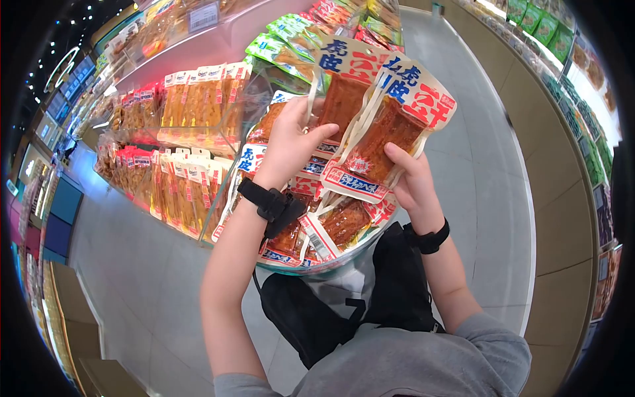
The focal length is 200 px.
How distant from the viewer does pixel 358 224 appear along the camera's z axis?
327mm

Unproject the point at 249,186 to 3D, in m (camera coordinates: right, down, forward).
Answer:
(-0.080, -0.008, 0.229)

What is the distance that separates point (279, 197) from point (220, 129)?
0.22 meters

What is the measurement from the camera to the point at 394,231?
310 millimetres

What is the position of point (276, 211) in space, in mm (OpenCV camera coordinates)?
(-49, 23, 241)

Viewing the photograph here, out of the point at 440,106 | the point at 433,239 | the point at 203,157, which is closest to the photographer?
the point at 440,106

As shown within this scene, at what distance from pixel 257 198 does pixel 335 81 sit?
161 millimetres

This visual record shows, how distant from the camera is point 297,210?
283 millimetres

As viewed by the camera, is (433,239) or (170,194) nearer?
(433,239)

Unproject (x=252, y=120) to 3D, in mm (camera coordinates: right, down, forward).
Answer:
(-138, -154, 395)

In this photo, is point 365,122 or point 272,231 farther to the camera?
point 272,231

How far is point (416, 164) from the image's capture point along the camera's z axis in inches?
8.70

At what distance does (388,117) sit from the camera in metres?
0.20

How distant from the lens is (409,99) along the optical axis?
0.611 ft

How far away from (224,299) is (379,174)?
0.26 metres

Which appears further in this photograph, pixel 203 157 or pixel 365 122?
pixel 203 157

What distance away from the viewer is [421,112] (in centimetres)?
19.5

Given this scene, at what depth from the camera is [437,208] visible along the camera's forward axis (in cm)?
24.4

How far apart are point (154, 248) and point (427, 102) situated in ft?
4.46

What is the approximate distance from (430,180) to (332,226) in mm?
166

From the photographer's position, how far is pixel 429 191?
0.23 meters

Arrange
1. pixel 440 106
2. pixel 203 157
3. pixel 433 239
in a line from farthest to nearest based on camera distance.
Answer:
pixel 203 157
pixel 433 239
pixel 440 106

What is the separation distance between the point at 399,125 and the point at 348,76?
8.0 centimetres
